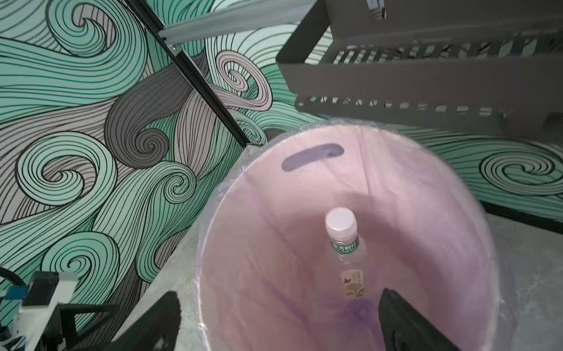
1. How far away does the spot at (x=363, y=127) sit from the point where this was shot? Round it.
26cm
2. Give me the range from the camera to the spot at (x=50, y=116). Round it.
48cm
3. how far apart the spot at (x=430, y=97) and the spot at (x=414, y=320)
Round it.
14cm
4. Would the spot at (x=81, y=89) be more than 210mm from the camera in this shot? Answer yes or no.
Yes
